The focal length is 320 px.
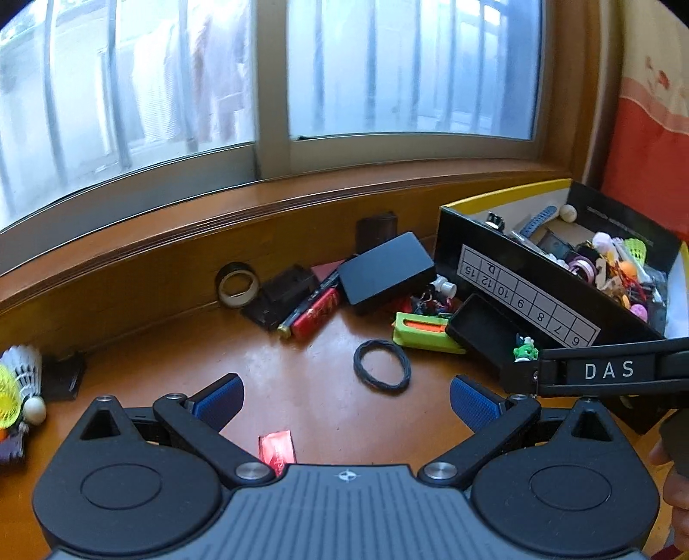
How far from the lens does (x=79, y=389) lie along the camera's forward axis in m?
0.232

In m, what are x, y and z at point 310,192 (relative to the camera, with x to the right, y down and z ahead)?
(-0.047, -0.125, 0.361)

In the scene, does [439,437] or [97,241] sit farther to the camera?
[97,241]

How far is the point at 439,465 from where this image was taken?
0.062 meters

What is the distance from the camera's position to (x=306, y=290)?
33.5 cm

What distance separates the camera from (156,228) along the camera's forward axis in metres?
0.294

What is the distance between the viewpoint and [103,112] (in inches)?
12.65

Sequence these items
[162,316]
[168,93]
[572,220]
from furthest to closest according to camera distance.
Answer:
1. [572,220]
2. [168,93]
3. [162,316]

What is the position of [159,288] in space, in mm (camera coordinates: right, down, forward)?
(-200, -12, 297)

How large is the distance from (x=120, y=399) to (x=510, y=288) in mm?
393

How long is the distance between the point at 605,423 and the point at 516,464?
0.038 m

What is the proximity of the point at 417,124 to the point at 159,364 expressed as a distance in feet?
2.254

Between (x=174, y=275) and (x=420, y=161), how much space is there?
1.413 feet

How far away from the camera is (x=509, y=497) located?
0.047 m

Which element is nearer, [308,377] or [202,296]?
[308,377]

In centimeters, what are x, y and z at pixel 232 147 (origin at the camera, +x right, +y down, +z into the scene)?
(-16.3, -21.0, 38.9)

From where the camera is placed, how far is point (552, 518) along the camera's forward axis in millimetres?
39

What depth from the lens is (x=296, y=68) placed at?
45.2 cm

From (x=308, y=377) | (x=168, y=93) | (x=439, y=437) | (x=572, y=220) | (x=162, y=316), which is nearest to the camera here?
(x=439, y=437)

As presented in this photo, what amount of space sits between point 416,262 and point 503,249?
9.0 cm

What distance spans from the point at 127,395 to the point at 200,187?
0.284m

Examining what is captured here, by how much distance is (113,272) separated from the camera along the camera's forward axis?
0.258 metres
